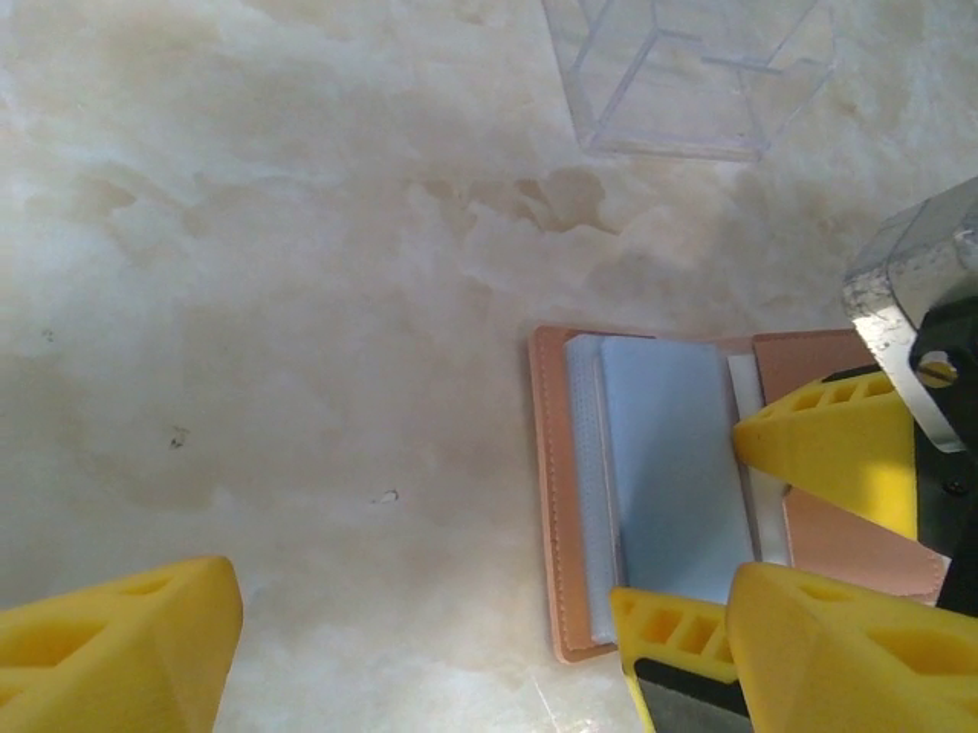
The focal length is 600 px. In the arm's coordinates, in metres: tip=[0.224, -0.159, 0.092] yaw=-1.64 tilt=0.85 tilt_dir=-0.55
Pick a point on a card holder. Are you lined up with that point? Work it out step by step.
Card holder: pixel (558, 504)
Where the gripper would land if lowered straight down: (345, 570)
Offset right in the image ≈ 0.065 m
Offset up in the image ≈ 0.020 m
Image right, in the arm's axes = (cos(yaw), sin(yaw)) = (cos(-1.64), sin(-1.64)) = (-0.069, -0.998)
Image up, in the arm's axes = (-sin(yaw), cos(yaw)) = (0.998, -0.069)
Move = offset right · image right + offset up · image up = 0.065 · (-0.069, -0.998) + 0.020 · (0.998, -0.069) = (0.015, -0.066) m
Target = tip + move = (0.224, -0.159) + (0.015, -0.066) = (0.239, -0.225) m
Length of the move = √(0.015² + (-0.066)²) = 0.068 m
Lined up (within 0.02 m)? 0.068 ≥ 0.02, so no
